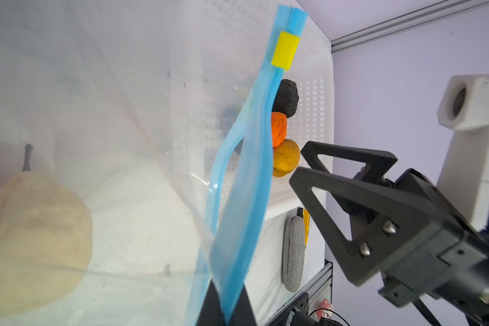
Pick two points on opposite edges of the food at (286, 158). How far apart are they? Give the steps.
Physical size ~ 6.3 cm
Edge pixels: (286, 174), (287, 139)
Size in the image = sqrt((287 - 286)**2 + (174 - 139)**2) = 35 px
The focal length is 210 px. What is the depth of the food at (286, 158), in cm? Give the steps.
Distance = focal length * physical size / size in the image = 210 * 6.3 / 35 = 37.8 cm
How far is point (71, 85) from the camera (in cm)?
20.4
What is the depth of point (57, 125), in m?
0.197
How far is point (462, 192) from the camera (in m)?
0.139
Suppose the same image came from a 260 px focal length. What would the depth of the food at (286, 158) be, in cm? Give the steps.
Distance = focal length * physical size / size in the image = 260 * 6.3 / 35 = 46.8 cm
